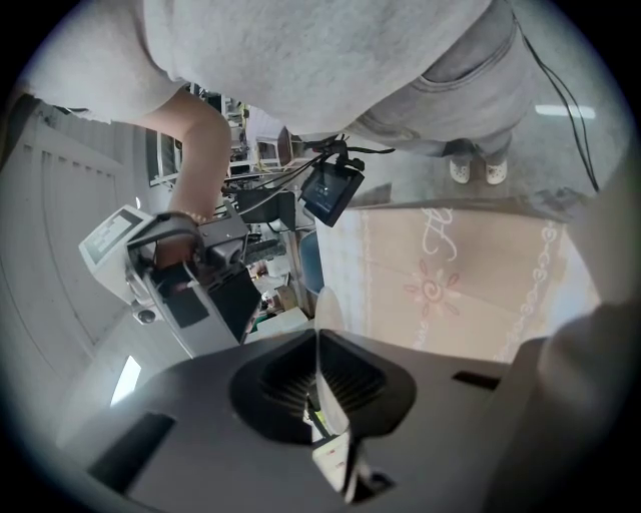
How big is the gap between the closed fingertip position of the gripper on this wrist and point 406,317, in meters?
0.280

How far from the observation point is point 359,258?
15.52 inches

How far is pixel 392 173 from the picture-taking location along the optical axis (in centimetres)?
96.7

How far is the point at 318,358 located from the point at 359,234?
331mm

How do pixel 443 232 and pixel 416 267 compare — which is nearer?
pixel 443 232

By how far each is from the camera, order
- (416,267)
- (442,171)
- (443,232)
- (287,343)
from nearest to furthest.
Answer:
(287,343), (443,232), (416,267), (442,171)

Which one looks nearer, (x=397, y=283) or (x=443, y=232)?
(x=443, y=232)

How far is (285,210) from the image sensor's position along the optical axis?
1500 mm

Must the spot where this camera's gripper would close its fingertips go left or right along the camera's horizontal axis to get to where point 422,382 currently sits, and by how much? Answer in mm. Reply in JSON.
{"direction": "right", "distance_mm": 28}

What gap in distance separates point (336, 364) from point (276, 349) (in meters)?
0.032

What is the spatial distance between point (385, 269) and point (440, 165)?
911mm

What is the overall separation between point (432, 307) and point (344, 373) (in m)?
0.269

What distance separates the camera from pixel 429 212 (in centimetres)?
21.0

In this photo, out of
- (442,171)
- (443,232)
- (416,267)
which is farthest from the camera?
(442,171)

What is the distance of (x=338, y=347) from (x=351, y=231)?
0.355m

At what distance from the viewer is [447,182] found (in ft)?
2.295

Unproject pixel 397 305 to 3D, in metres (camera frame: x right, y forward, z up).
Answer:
(0.181, 0.316, -0.114)

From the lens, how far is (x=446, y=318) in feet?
0.702

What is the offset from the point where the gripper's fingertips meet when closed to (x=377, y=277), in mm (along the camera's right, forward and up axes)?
(135, 243, 1)

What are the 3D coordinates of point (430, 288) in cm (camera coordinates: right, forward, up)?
(20.4, 23.7, -5.9)

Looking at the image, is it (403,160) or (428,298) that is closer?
(428,298)

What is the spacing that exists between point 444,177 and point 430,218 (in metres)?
0.867

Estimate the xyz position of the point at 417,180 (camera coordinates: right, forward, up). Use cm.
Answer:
(66.0, 84.5, 50.2)

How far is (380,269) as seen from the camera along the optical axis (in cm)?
33.8

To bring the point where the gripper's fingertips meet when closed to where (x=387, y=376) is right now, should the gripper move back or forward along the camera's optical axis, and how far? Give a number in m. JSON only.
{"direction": "back", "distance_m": 0.065}

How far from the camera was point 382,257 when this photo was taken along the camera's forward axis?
0.325 m

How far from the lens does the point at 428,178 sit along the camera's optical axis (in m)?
0.781
